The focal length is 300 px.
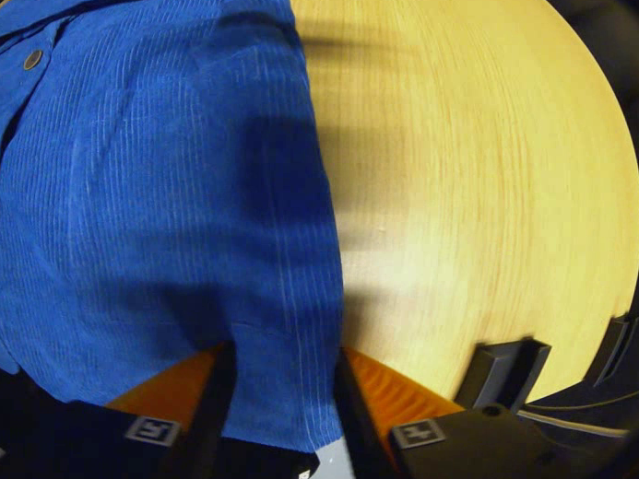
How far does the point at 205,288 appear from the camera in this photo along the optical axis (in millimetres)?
120

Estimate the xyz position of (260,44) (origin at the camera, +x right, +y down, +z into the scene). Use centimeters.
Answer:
(-2.3, -10.0, 10.3)

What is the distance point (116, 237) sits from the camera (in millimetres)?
113

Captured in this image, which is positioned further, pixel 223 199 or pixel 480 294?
pixel 480 294

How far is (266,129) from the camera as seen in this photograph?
0.11 m

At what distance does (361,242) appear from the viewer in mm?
130

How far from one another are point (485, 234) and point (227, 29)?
0.583 feet

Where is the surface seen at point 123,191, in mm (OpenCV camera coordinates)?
(-90, -26, 112)

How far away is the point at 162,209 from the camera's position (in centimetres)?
11.5

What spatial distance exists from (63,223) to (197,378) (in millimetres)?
112

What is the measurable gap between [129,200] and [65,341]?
0.351 ft

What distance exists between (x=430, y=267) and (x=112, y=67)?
0.21 metres

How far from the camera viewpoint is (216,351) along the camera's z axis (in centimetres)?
11.6

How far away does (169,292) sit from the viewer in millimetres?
118

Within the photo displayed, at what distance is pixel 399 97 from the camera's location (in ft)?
0.43

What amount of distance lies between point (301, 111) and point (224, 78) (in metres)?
0.04

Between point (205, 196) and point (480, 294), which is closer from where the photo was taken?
point (205, 196)

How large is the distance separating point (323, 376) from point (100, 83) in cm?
21.0

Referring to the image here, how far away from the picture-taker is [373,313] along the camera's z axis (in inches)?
5.15

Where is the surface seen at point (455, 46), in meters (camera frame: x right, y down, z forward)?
(0.095, -0.140, 0.137)
